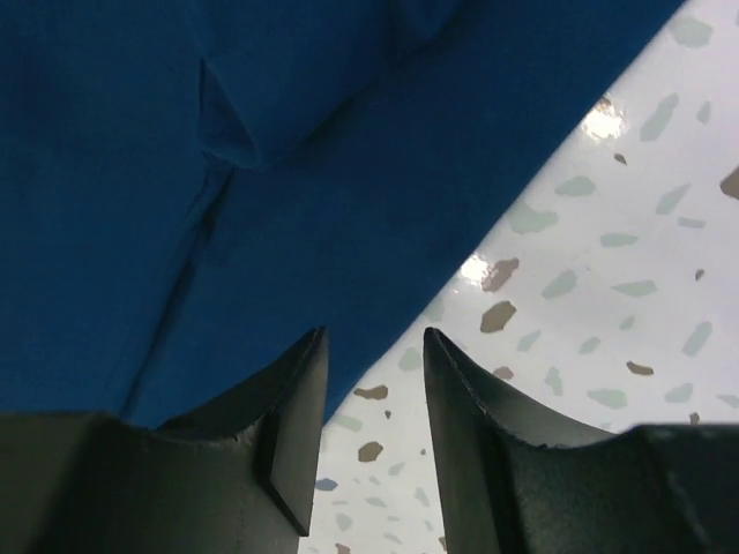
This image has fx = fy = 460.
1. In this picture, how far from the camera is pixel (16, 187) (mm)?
213
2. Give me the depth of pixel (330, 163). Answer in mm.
188
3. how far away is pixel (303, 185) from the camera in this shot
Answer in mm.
193
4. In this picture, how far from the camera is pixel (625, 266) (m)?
0.196
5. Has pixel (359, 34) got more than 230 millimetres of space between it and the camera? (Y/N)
N
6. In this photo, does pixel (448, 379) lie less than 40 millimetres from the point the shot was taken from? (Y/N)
N
